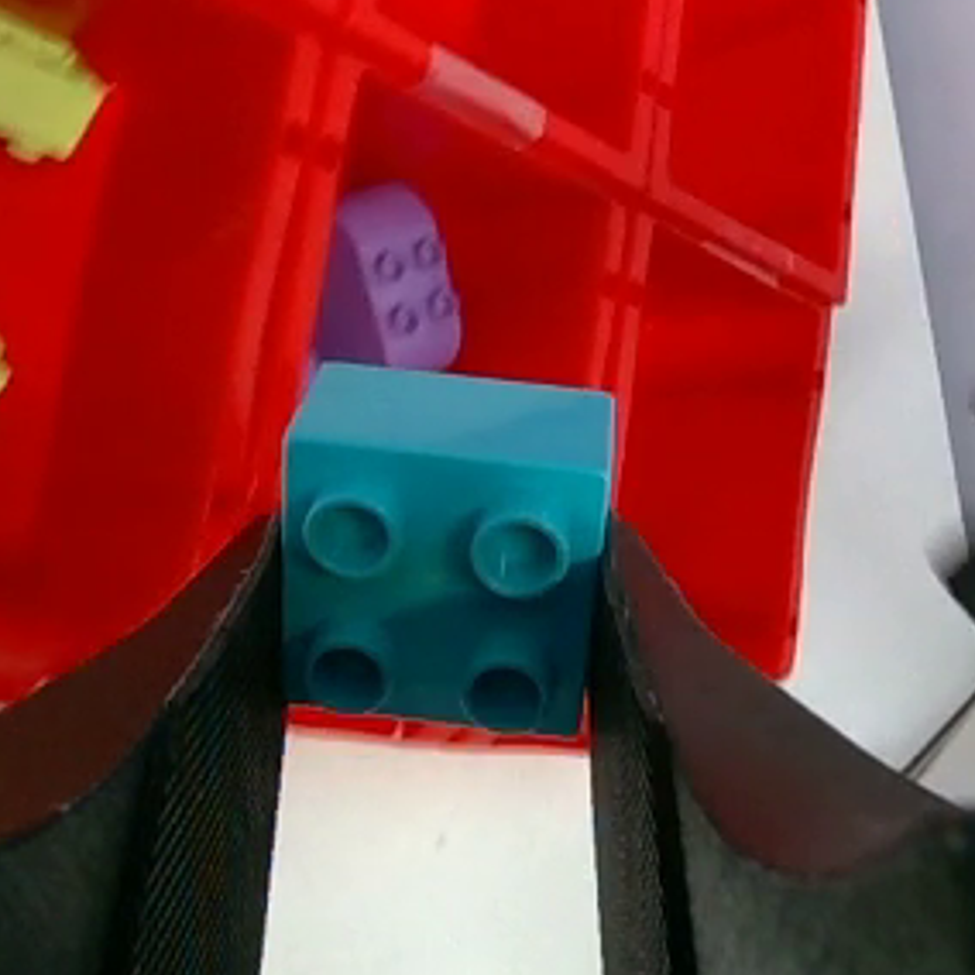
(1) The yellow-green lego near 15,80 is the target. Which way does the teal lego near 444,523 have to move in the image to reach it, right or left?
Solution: left
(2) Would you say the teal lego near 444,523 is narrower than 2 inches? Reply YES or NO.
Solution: YES
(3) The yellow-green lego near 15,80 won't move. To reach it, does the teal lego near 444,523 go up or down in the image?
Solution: up
